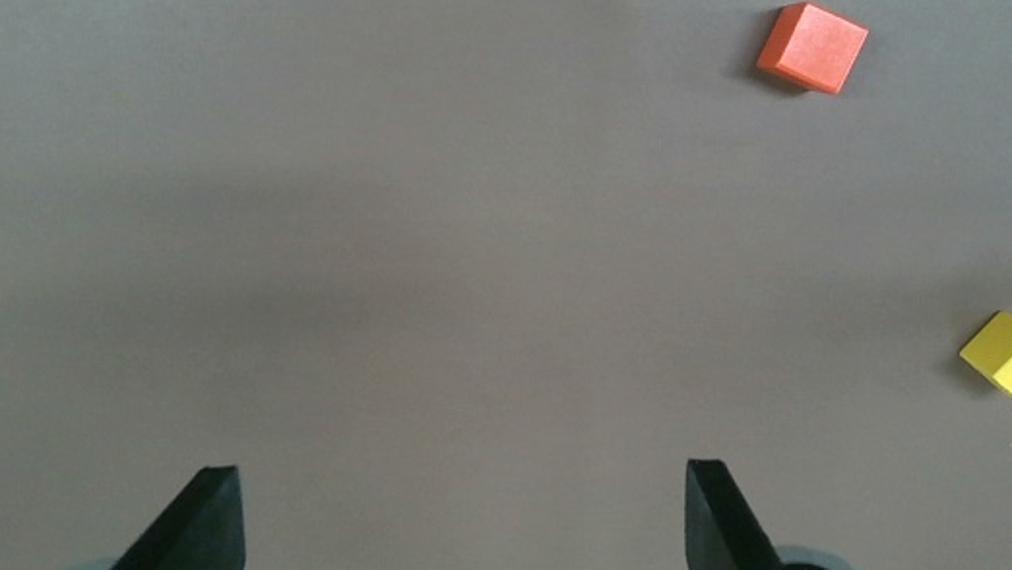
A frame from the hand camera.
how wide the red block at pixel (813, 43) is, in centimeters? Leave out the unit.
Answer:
5.8
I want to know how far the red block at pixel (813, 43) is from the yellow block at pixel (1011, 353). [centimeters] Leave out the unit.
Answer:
28.6
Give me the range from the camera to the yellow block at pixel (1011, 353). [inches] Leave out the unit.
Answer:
22.2
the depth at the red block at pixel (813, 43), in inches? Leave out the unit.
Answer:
20.3
